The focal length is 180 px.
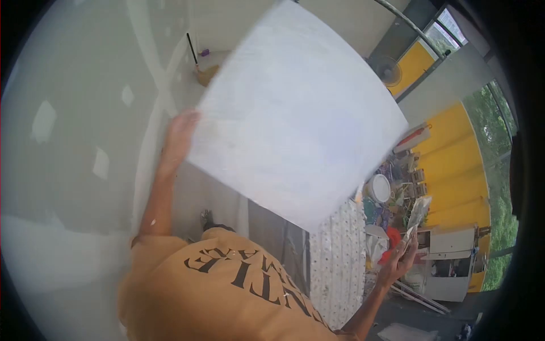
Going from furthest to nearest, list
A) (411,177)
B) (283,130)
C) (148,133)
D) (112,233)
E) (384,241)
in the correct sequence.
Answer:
(411,177)
(384,241)
(148,133)
(112,233)
(283,130)

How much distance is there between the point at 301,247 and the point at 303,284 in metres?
0.189

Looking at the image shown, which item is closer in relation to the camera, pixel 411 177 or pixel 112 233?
pixel 112 233

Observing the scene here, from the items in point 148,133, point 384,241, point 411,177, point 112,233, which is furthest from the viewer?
point 411,177

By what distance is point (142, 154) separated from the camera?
0.882 metres

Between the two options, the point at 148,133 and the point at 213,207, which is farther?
the point at 213,207

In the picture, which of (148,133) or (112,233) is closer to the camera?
(112,233)

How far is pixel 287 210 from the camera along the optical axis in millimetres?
443

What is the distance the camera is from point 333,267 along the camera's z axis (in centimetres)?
73.6

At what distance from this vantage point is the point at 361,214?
2.742 ft

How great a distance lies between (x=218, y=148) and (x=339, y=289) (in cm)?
88.6

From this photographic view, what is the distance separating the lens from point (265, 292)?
0.252 m

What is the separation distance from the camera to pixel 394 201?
1.531 m

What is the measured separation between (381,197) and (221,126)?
65.91 inches

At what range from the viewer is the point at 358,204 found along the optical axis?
844mm

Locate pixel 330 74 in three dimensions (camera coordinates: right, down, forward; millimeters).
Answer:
(144, -200, 279)

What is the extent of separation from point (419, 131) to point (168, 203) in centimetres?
242.4

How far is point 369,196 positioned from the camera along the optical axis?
136.6 cm

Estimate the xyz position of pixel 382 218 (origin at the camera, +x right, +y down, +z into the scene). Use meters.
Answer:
(1.355, 0.451, 1.480)

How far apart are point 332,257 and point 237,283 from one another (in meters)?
0.696

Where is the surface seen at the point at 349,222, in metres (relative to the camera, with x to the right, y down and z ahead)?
(0.497, 0.246, 0.815)

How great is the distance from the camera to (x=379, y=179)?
4.449 ft

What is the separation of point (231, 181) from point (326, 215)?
27.6 cm
